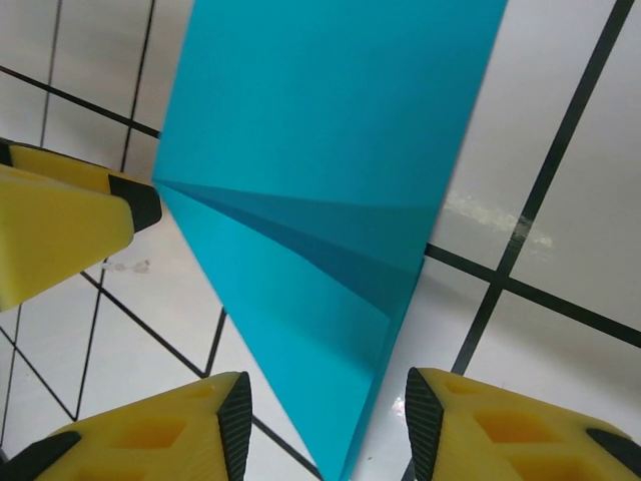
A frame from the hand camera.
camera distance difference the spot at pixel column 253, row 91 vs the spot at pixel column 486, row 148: 1.7 inches
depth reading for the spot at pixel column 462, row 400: 2.8 inches
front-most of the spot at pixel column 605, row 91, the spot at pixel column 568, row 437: The spot at pixel column 568, row 437
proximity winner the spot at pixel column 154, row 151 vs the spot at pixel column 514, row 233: The spot at pixel column 514, row 233
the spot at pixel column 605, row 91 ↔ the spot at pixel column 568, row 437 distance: 3.5 inches
